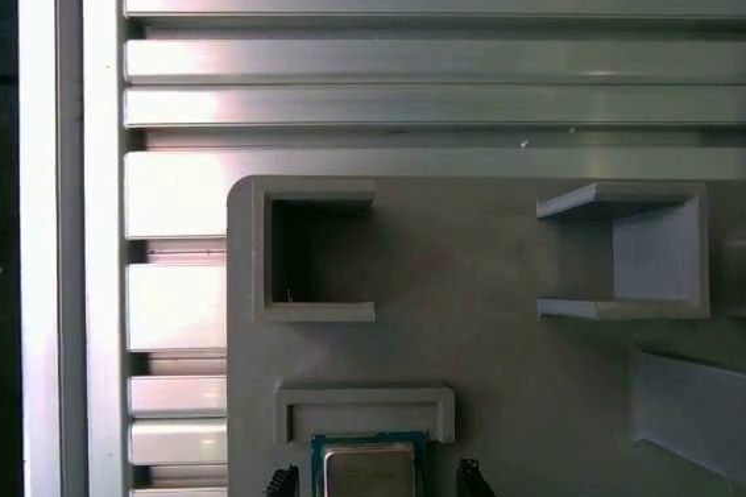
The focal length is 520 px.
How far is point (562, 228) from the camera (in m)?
0.181
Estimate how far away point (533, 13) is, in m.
0.188
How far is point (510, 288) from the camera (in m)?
0.181
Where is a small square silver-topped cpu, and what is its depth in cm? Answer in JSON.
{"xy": [368, 477], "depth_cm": 16.4}
